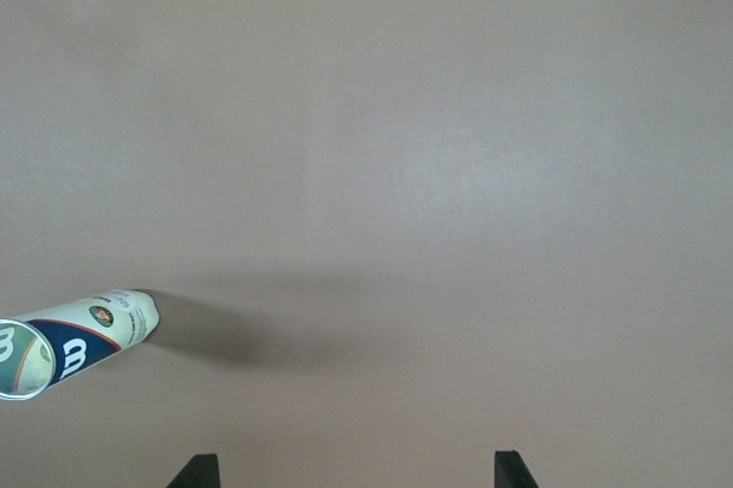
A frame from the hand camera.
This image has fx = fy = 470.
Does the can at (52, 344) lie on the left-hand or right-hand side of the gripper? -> left
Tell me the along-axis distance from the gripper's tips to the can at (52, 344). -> 259 millimetres
